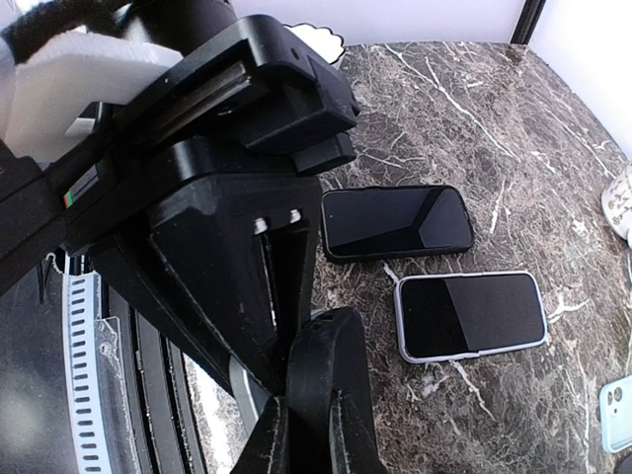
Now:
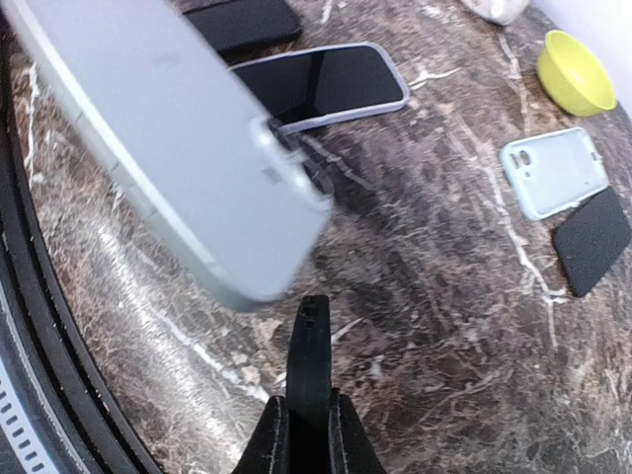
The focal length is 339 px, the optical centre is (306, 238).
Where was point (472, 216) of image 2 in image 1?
[562, 448]
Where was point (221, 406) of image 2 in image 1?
out of view
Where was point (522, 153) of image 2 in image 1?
[617, 390]
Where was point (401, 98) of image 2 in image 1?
[541, 338]
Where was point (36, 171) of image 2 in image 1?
hidden
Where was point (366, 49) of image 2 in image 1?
[524, 278]
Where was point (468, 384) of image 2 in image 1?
out of view
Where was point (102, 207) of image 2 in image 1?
hidden
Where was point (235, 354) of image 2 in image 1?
out of view
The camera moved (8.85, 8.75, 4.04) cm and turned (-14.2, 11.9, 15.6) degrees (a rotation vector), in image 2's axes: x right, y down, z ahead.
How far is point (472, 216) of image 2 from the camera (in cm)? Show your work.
In image 1: (562, 448)
Lens distortion: too large to triangulate
Estimated depth ≈ 25.3 cm
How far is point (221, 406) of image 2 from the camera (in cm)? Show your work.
In image 1: out of view, so can't triangulate
Estimated depth ≈ 20.3 cm
